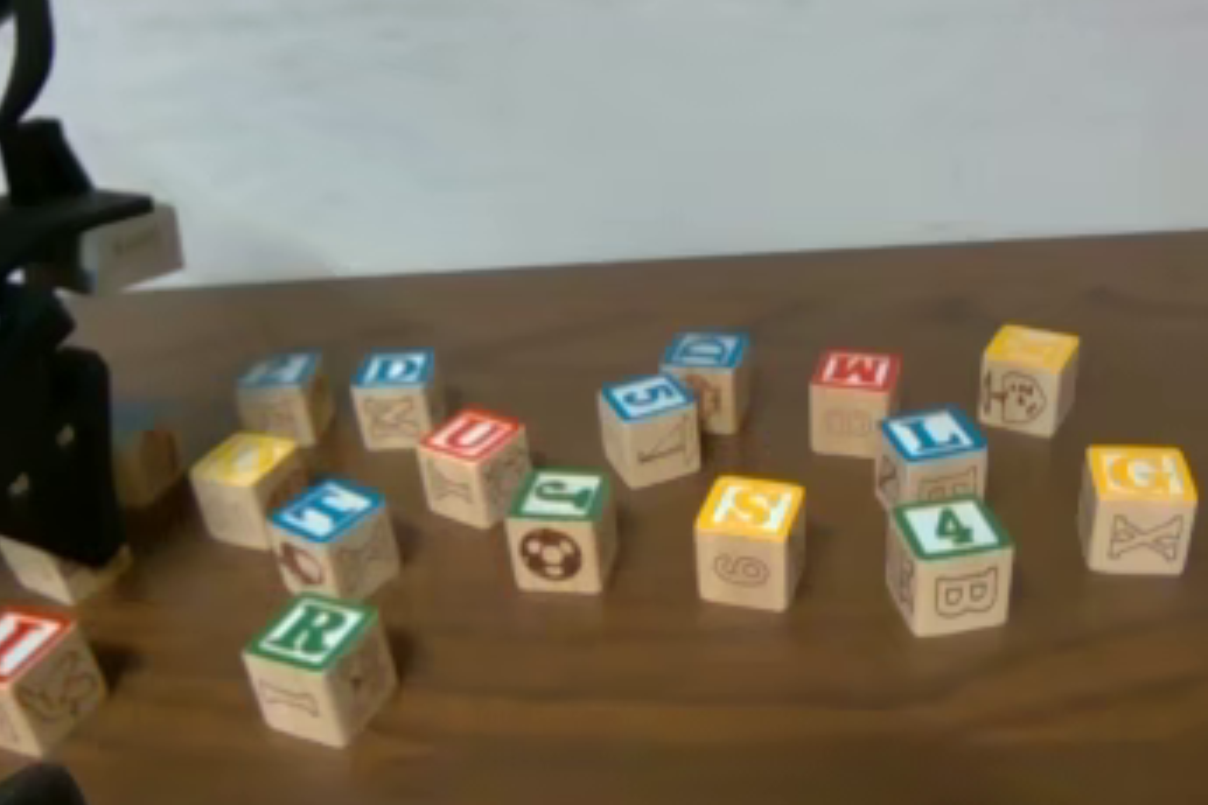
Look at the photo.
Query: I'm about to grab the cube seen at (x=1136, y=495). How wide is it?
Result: 34 mm
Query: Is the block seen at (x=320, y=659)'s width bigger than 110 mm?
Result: No
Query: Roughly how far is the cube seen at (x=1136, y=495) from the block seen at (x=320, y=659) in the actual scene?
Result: 252 mm
